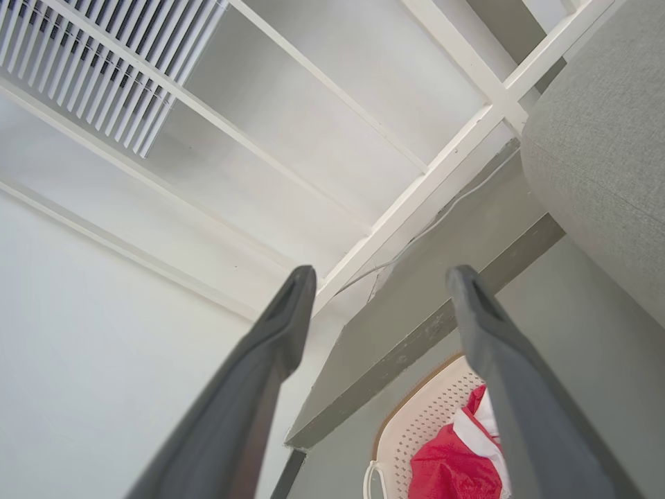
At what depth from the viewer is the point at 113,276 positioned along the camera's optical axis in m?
0.870

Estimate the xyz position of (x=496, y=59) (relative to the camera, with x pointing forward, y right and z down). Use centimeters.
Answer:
(82.1, 42.1, -49.0)

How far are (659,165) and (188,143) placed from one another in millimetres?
987

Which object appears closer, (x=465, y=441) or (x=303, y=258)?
(x=465, y=441)

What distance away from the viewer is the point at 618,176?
237mm

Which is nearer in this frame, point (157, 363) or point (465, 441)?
point (465, 441)

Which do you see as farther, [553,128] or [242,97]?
[242,97]

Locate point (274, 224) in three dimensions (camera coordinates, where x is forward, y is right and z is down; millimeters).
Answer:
(1056, -172, -77)

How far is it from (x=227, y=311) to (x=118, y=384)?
11.41 inches

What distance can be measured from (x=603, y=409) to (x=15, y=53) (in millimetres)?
1210

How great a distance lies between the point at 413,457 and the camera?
55.3 cm

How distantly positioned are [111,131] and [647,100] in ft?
3.062

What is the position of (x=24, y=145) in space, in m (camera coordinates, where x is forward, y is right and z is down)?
(0.838, -0.718, -0.244)

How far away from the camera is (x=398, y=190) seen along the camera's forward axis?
1007mm

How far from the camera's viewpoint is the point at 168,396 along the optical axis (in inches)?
34.61

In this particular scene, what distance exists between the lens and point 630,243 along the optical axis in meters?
0.229

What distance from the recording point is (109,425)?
82.7 cm

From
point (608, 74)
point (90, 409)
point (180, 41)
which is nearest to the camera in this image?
point (608, 74)

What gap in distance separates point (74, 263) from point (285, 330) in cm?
97.5

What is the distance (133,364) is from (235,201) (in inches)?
19.11

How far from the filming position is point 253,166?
0.976 metres

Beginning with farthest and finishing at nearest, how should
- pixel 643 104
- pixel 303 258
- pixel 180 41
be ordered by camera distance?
pixel 303 258
pixel 180 41
pixel 643 104

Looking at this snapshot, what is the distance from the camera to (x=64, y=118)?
74.8 cm
